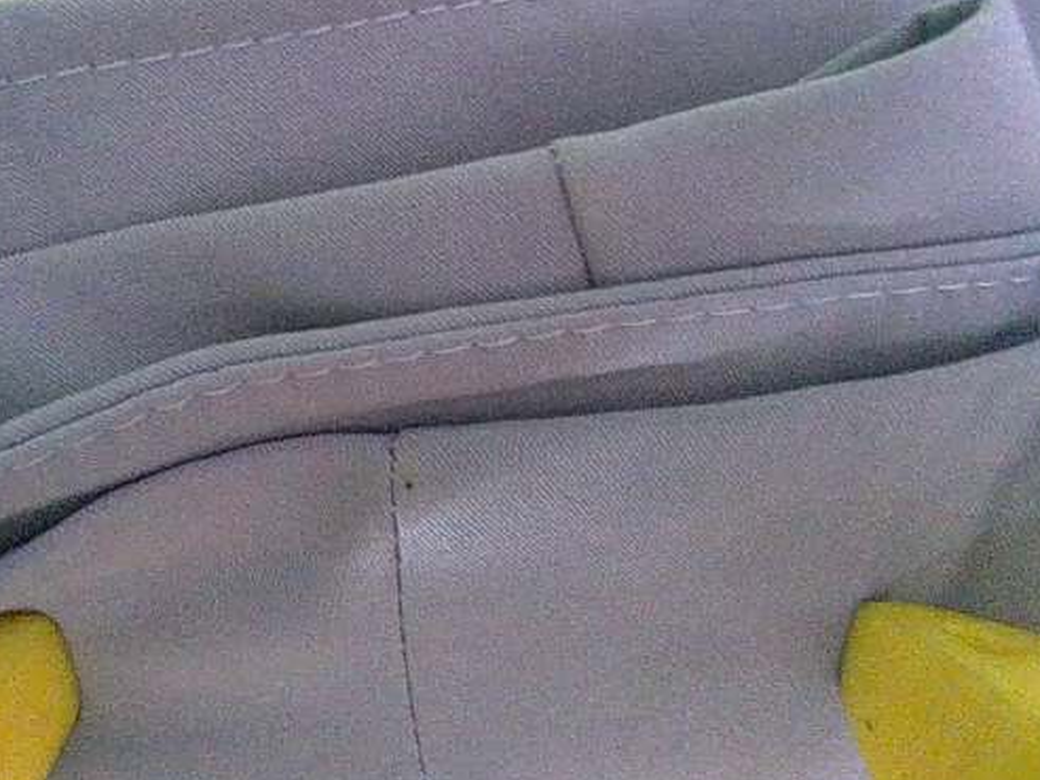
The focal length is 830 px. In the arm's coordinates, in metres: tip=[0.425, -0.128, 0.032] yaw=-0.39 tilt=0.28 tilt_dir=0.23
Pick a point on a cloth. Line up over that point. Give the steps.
Cloth: pixel (455, 351)
Spot straight below the gripper: (447, 648)
Offset right in the image ≈ 0.002 m
Offset up in the image ≈ 0.034 m
Image right, in the arm's axes = (cos(yaw), sin(yaw)) = (cos(-0.39), sin(-0.39)) = (0.925, -0.380)
Image up, in the arm's axes = (-sin(yaw), cos(yaw)) = (0.380, 0.925)
Move = offset right × image right + offset up × image up = 0.002 × (0.925, -0.380) + 0.034 × (0.380, 0.925) = (0.015, 0.031) m
Goal = tip + move = (0.425, -0.128) + (0.015, 0.031) = (0.440, -0.097) m
Length of the move = √(0.015² + 0.031²) = 0.034 m
Already lined up (within 0.02 m)? 0.034 ≥ 0.02, so no
